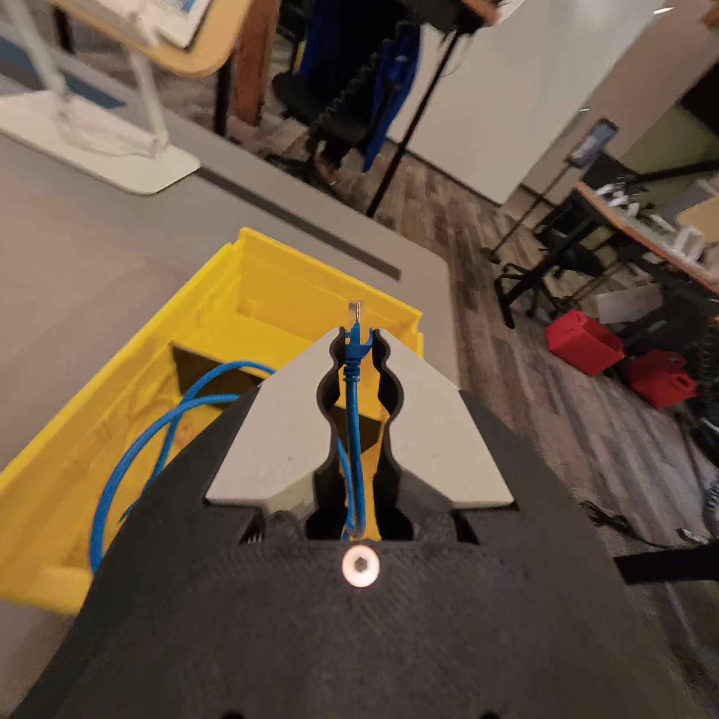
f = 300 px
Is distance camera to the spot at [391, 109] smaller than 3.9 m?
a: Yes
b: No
a
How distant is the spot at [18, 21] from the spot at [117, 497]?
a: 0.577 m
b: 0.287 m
a
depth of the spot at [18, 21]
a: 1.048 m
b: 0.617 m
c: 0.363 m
c
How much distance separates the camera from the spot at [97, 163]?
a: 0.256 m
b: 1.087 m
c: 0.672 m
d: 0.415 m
d
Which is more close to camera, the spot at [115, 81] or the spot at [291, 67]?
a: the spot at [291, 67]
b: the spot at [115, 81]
b
